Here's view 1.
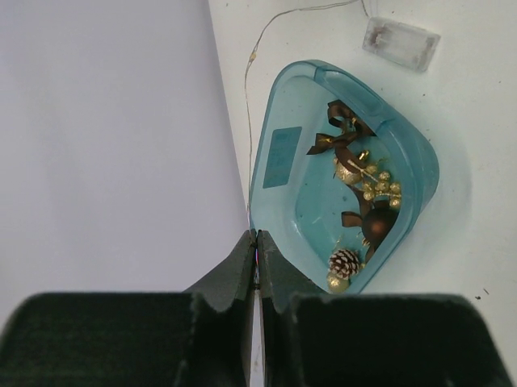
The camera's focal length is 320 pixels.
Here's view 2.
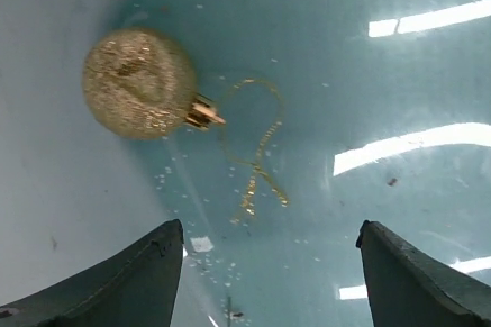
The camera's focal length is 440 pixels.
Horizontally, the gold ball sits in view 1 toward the right.
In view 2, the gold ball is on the left.
